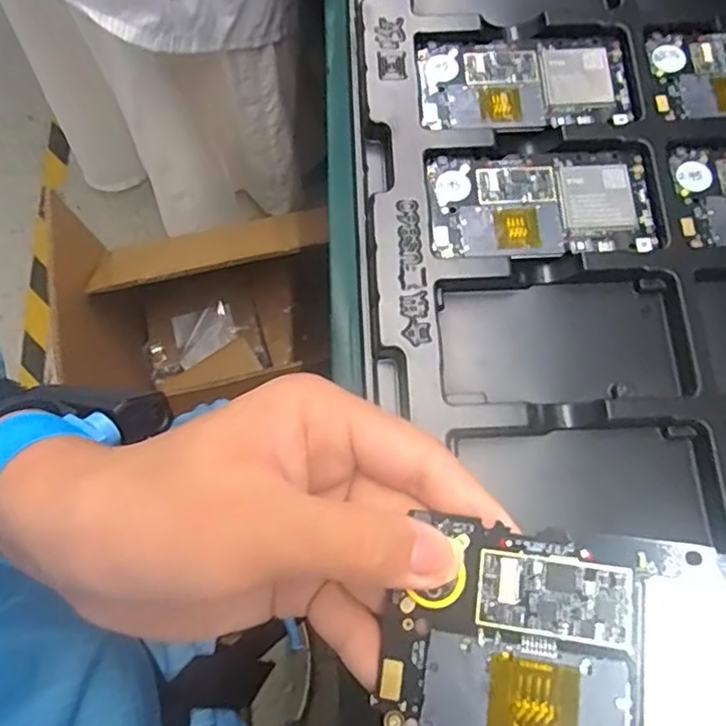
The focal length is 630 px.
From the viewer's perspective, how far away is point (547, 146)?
0.377 meters

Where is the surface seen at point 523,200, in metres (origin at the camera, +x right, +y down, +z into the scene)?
(0.094, -0.095, 0.365)

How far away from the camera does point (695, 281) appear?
34.6 cm

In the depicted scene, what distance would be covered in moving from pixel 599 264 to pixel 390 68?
6.90 inches

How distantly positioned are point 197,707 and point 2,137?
1.212 meters

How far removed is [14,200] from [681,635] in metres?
1.409

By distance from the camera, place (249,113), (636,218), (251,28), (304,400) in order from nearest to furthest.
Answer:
(304,400)
(636,218)
(251,28)
(249,113)

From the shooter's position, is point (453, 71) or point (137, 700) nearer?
point (137, 700)

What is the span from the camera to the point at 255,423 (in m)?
0.202

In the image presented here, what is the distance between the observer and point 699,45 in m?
0.390

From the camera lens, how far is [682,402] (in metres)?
0.321

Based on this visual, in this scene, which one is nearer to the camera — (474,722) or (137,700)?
(474,722)

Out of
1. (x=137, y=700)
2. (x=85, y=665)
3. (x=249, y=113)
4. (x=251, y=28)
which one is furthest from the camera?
(x=249, y=113)

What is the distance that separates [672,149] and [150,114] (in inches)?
26.09

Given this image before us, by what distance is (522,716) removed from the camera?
0.596 feet

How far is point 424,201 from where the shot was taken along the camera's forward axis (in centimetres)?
35.9

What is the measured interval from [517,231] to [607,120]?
3.77 inches

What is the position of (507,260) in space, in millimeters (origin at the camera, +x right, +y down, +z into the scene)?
(82, -58, 353)

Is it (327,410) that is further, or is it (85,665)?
(85,665)

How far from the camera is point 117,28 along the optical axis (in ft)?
1.928

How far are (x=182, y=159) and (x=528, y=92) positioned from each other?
0.621m

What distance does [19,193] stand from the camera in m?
1.266

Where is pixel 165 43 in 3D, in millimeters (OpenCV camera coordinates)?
(-194, -314, 615)
